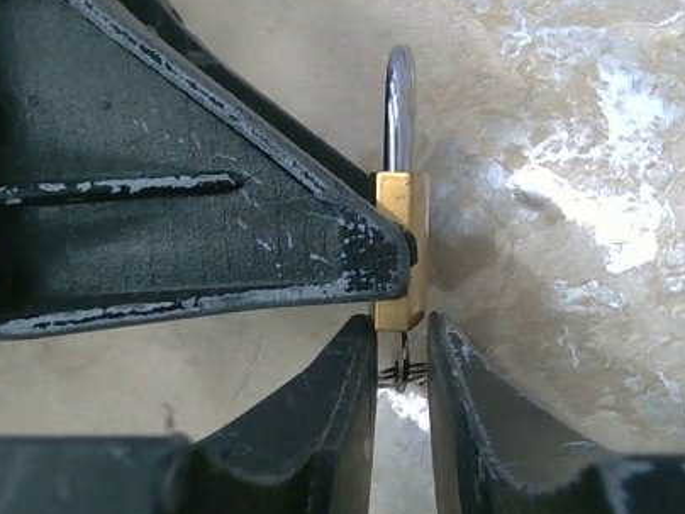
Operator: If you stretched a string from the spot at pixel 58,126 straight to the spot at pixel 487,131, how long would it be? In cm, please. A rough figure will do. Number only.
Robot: 11
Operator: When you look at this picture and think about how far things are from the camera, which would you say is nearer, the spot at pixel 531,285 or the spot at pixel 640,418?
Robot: spot at pixel 640,418
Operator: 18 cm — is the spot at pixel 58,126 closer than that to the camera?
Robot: yes
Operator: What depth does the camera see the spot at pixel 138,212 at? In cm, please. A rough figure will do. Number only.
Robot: 12
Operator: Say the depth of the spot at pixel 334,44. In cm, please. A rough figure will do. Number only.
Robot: 22
